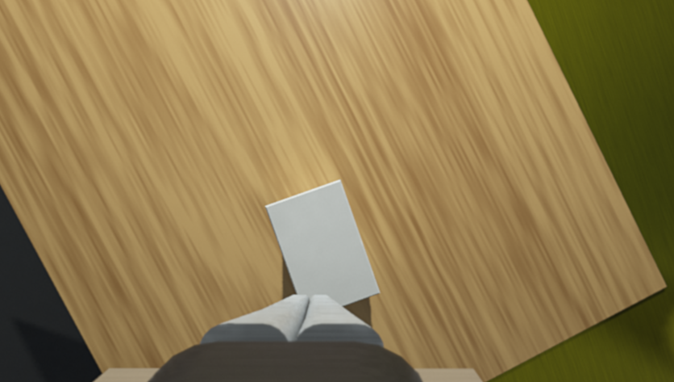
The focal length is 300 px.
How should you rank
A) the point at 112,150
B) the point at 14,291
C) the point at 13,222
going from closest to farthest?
the point at 112,150, the point at 14,291, the point at 13,222

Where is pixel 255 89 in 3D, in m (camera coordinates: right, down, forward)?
(-0.062, -0.078, 0.234)

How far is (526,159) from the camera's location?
240mm

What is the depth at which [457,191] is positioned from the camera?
239 mm

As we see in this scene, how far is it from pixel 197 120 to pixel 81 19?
115mm

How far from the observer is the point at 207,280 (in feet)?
0.77

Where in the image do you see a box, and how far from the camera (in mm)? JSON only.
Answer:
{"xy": [322, 245], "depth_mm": 175}

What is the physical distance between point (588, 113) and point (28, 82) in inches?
17.15

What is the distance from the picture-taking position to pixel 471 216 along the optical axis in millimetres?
240

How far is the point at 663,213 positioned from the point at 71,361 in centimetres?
82.7

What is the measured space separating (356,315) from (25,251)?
2.017 feet

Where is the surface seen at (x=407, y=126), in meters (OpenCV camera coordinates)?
(0.055, -0.050, 0.237)

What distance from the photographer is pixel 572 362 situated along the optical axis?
246 mm

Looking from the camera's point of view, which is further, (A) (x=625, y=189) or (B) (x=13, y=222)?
(B) (x=13, y=222)

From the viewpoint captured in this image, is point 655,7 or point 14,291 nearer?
point 655,7

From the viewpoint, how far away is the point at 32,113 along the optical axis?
0.23 metres

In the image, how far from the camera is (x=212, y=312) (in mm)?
236

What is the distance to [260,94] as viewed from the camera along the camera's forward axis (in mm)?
234
